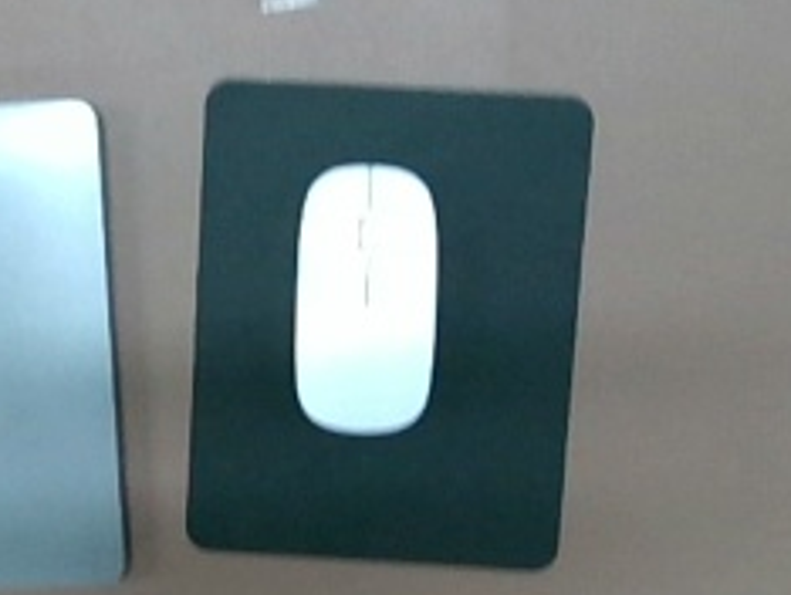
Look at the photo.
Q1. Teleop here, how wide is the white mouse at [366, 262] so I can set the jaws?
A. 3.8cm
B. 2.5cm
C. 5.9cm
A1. C

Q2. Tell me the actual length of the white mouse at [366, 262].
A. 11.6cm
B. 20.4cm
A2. A

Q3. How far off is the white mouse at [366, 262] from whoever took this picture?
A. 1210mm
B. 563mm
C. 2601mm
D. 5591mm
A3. B

